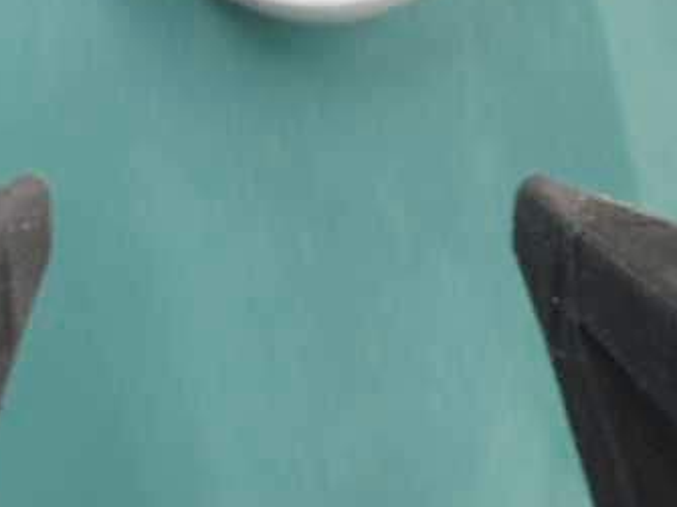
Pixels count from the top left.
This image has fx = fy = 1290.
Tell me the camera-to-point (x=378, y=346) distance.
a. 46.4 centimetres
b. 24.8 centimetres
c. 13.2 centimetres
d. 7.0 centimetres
b
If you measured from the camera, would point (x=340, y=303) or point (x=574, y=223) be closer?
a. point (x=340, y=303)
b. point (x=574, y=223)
b
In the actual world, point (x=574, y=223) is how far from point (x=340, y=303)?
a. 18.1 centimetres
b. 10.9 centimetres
b
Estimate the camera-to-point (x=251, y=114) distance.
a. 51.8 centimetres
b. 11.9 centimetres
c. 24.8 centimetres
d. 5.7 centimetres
c
